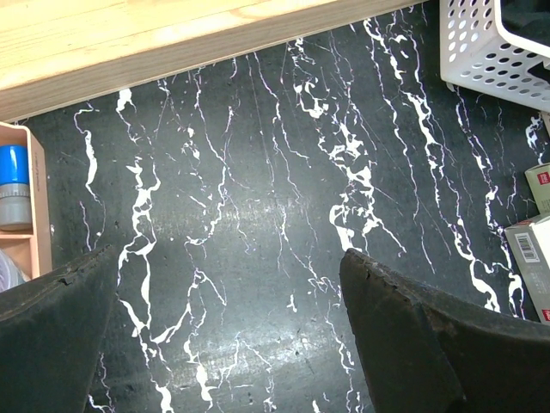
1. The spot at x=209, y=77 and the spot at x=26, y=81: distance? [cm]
16.2 centimeters
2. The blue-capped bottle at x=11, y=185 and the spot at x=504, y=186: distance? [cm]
50.2 centimeters
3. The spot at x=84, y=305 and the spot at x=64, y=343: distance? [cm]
1.6 centimeters
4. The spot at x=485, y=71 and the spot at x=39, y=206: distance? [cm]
44.3 centimeters
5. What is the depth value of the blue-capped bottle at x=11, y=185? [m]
0.257 meters
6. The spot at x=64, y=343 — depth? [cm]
9.5 centimeters
